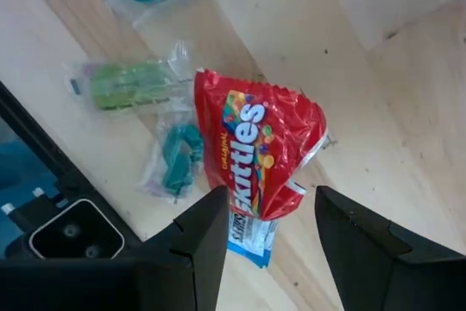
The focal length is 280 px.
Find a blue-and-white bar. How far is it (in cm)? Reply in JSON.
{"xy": [250, 240], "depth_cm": 16.0}
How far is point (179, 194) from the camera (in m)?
0.18
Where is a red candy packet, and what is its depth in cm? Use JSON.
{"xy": [259, 155], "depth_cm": 12.3}
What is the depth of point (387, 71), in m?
0.13
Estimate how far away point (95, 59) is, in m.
0.15
